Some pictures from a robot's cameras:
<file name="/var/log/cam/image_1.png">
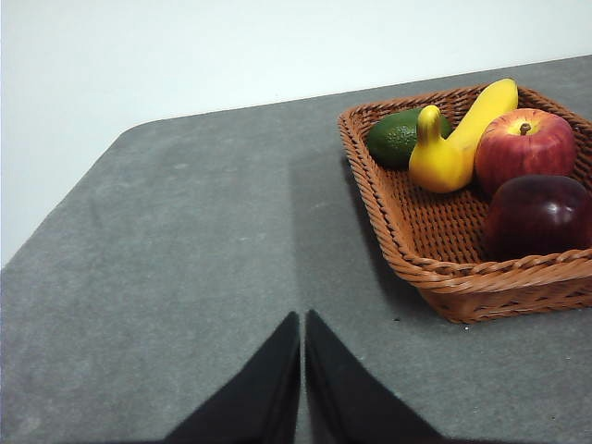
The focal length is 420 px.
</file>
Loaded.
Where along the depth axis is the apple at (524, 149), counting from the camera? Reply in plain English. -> From the look of it, the apple at (524, 149) is 0.30 m from the camera.
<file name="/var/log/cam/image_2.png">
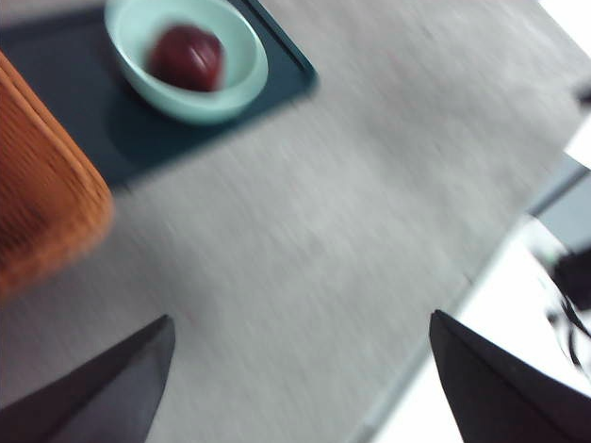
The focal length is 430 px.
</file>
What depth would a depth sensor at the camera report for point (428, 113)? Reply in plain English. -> The distance from the camera to point (428, 113) is 0.52 m.
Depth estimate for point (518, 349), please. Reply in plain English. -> The estimated depth of point (518, 349) from the camera is 0.42 m.
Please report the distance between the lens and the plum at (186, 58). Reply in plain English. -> The depth of the plum at (186, 58) is 0.35 m.
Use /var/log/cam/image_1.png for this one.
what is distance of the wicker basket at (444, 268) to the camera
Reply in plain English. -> The wicker basket at (444, 268) has a depth from the camera of 0.22 m.
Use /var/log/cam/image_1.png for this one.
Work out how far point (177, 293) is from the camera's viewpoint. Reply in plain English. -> From the look of it, point (177, 293) is 0.33 m from the camera.
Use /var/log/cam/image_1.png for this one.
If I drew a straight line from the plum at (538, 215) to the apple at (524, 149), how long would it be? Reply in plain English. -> distance from the plum at (538, 215) to the apple at (524, 149) is roughly 0.07 m
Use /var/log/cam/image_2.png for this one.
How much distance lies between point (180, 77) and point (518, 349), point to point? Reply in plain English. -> The distance separating point (180, 77) and point (518, 349) is roughly 0.40 m.
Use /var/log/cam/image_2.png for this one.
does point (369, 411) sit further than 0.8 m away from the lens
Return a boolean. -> false
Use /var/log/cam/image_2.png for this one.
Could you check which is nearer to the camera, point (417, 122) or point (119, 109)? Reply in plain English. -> Of the two, point (417, 122) and point (119, 109), the one nearest the camera is point (119, 109).
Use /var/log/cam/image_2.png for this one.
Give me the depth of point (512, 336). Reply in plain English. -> Point (512, 336) sits 0.42 m from the camera.
